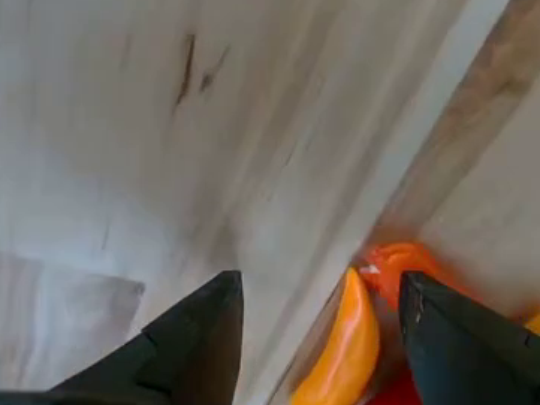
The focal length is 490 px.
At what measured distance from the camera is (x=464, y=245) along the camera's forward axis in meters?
0.12

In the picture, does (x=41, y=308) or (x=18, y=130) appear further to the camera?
(x=41, y=308)

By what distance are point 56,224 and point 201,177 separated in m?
0.03

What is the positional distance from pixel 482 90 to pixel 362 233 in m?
0.04

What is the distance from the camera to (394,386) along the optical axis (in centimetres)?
13.1

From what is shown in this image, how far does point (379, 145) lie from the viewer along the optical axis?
0.10 meters

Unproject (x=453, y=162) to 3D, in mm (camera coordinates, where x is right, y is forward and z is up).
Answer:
(41, 106, 9)

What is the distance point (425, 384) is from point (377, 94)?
5.6cm

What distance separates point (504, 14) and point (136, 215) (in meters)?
0.08

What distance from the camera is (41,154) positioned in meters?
0.09

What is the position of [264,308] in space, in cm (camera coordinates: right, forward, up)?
(-0.1, 12.0, -2.6)

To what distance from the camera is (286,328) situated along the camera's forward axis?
0.408 ft

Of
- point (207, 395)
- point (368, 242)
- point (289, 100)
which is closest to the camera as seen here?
point (207, 395)

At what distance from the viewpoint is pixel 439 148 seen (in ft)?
0.34

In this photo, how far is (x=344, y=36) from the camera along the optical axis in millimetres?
88

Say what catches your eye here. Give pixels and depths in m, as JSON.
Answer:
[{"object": "small orange chilli", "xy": [341, 369], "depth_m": 0.122}]

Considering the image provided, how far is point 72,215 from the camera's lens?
9.8 cm

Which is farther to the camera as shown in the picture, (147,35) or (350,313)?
(350,313)
